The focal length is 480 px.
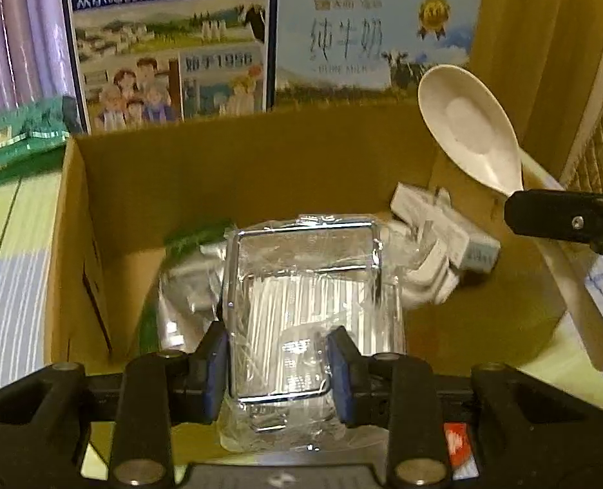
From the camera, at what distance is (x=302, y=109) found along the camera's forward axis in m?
0.381

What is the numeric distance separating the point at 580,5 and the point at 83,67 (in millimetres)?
901

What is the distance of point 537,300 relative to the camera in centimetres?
28.3

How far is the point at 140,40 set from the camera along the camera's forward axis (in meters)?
0.452

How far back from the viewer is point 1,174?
0.479 meters

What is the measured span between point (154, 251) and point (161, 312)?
0.120m

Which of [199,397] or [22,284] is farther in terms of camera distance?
[22,284]

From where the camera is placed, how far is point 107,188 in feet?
1.205

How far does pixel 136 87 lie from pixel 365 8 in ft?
0.905

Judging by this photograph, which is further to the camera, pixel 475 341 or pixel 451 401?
pixel 475 341

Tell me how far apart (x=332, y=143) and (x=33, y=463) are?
38.1cm

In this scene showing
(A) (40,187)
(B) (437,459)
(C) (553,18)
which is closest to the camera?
(B) (437,459)

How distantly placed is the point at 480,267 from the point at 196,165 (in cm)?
25.1

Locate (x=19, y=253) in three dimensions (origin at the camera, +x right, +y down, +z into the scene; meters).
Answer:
(-0.274, 0.012, 0.411)

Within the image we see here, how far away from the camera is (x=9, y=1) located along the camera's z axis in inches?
41.32

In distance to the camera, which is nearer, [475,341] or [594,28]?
[475,341]

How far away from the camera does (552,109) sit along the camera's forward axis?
3.024 feet

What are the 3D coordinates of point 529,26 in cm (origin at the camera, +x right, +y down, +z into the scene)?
(42.8, -39.8, 75.5)

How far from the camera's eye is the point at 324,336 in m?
0.149

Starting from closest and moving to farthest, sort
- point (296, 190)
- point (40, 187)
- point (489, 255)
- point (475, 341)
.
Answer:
point (475, 341) → point (489, 255) → point (296, 190) → point (40, 187)

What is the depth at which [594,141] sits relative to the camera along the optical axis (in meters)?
0.879

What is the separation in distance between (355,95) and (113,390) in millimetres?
542

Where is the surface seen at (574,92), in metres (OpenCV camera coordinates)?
(0.616, -0.330, 0.915)
